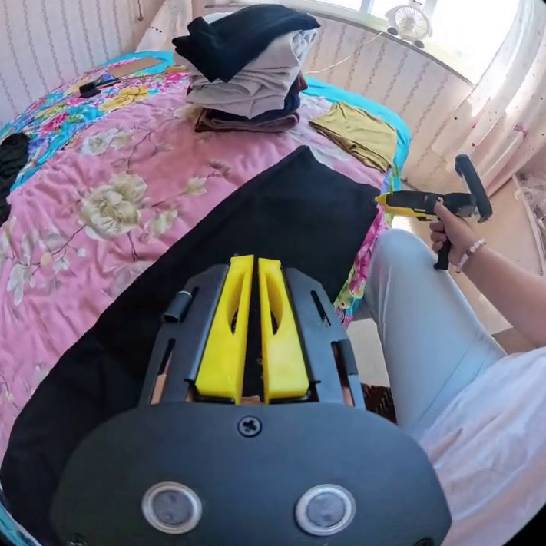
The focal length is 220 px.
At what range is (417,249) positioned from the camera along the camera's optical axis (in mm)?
416

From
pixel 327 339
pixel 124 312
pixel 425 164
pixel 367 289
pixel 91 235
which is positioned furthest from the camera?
pixel 425 164

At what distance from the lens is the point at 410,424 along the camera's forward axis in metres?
0.28

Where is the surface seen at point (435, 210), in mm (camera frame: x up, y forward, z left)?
(96, 290, -269)

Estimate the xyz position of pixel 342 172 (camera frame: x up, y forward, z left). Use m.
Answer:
(0.245, 0.487, -0.175)

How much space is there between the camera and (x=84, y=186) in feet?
1.22

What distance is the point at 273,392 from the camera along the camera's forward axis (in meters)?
0.06

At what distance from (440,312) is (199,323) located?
0.41 meters

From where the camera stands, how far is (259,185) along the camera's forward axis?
39.6 cm

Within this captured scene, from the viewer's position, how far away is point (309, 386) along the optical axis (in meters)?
0.07

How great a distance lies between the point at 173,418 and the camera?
0.05 m

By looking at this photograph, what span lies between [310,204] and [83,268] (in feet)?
1.53

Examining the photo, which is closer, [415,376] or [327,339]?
[327,339]

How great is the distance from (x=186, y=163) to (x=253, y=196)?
0.660ft

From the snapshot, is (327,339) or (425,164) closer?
(327,339)

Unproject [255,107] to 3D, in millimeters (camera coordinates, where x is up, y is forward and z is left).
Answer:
(406, 438, 38)

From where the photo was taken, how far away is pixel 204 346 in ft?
0.24

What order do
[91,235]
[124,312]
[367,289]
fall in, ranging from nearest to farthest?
[124,312] → [91,235] → [367,289]

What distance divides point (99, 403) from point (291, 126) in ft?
2.37

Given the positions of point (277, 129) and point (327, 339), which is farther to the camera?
point (277, 129)

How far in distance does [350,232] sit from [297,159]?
0.662 ft

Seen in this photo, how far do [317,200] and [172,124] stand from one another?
47.2cm

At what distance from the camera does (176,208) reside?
0.38m
